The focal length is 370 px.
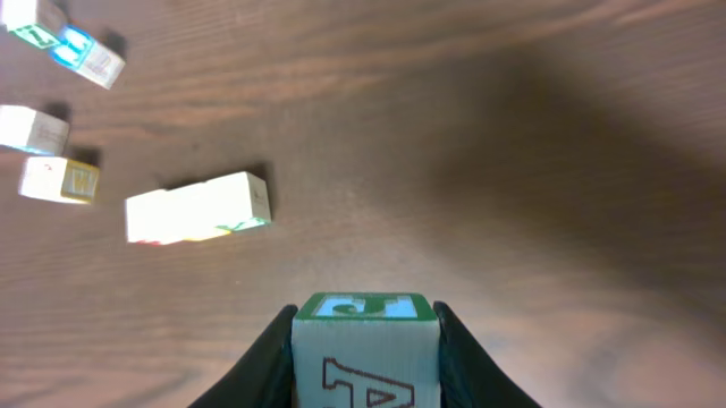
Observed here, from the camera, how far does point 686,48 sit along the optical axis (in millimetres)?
221

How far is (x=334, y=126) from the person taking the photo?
26.1cm

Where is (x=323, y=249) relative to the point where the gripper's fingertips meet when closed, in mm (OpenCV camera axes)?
(-24, -3, 151)

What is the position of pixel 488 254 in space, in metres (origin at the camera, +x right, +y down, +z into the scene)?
(0.078, 0.032, 0.223)

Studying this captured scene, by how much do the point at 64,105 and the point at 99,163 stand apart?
7.3 cm

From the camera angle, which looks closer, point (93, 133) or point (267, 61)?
point (267, 61)

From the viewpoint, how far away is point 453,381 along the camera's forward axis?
0.229ft

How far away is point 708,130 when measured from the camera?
0.210m

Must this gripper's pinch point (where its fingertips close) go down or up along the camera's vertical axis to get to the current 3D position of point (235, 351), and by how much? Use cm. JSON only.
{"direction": "down", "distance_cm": 6.5}

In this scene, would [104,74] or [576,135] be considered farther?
[104,74]

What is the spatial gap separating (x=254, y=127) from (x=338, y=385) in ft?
0.756

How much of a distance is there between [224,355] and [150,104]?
0.207m

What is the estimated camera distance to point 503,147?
0.233 m

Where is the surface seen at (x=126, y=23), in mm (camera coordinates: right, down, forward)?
(-207, -159, 323)

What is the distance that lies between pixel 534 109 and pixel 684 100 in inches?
3.26

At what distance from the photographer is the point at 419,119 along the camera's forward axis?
248mm

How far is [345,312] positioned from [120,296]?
26.0 cm

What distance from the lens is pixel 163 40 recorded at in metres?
0.310

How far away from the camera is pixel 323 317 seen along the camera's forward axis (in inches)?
3.14

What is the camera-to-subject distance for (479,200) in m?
0.230

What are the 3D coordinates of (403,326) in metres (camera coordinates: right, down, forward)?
(0.009, 0.026, 0.077)

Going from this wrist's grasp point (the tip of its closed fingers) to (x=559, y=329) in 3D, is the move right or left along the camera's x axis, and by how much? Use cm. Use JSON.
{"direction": "right", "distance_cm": 11.4}

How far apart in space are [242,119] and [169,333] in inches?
6.42

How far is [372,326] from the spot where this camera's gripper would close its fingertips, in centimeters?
2.0

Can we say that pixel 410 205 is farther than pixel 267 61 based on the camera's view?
No
